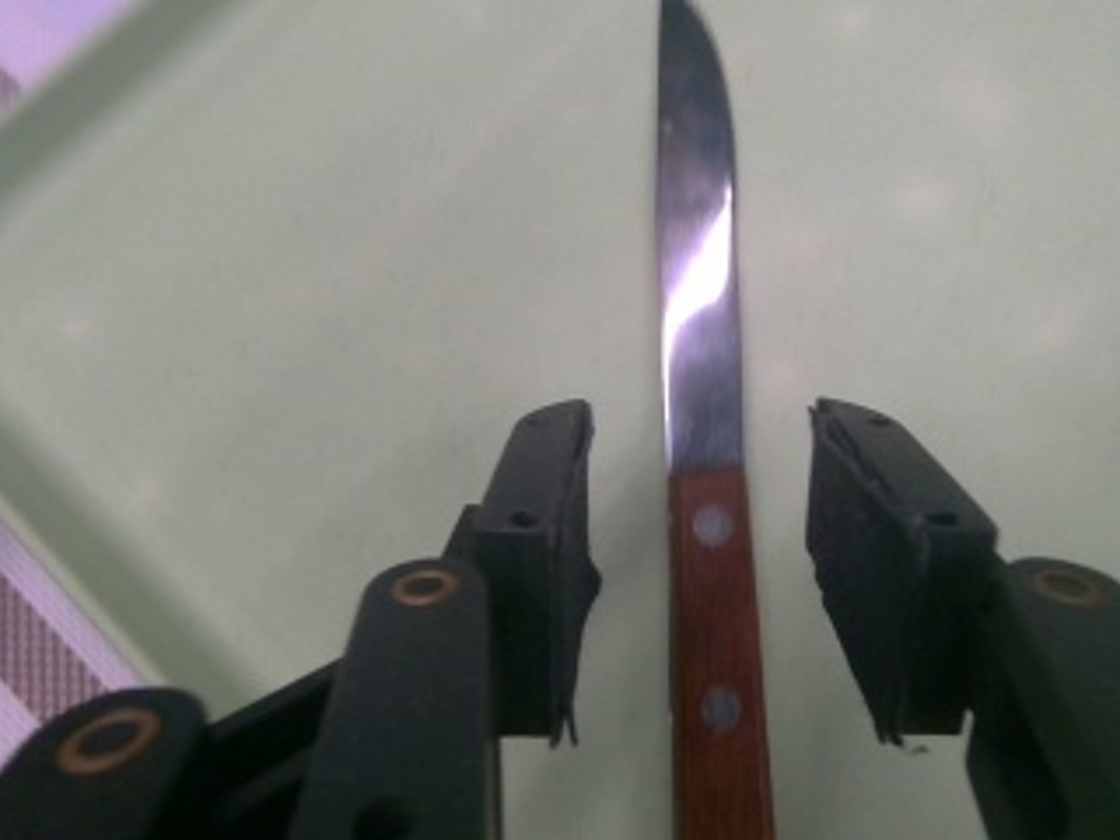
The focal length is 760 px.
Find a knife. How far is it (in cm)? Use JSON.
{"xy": [722, 782], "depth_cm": 9.8}
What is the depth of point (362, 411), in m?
0.138
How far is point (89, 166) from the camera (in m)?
0.154
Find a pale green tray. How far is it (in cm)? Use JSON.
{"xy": [281, 257], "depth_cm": 14.7}
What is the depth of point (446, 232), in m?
0.146
